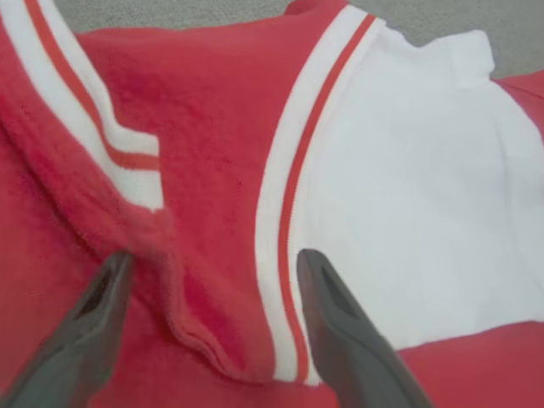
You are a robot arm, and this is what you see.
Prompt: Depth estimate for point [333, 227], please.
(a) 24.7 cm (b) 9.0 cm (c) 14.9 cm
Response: c

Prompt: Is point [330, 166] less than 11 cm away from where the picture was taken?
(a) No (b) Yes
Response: a

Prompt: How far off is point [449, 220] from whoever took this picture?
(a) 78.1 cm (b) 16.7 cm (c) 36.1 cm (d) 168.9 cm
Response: b

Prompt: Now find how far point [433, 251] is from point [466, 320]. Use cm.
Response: 2.8 cm

